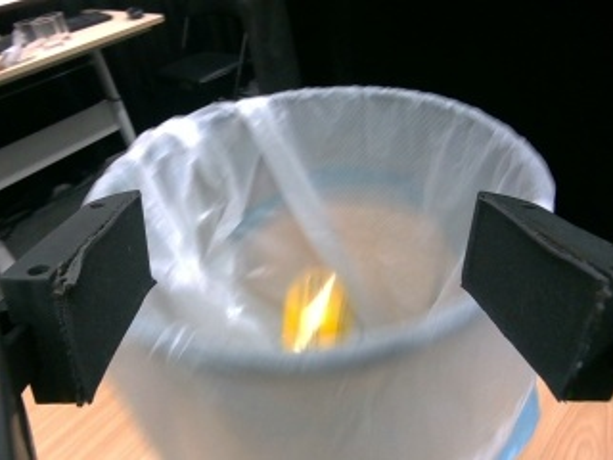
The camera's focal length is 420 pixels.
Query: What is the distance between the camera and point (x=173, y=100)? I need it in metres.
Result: around 2.205 metres
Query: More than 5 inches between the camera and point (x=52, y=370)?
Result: no
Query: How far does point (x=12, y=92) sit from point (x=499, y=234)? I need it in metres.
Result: around 1.996 metres
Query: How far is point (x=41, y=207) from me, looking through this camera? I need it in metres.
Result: around 1.818 metres
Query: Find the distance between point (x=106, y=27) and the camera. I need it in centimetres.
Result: around 159.1 centimetres
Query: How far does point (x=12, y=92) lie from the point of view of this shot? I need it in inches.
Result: around 62.2 inches
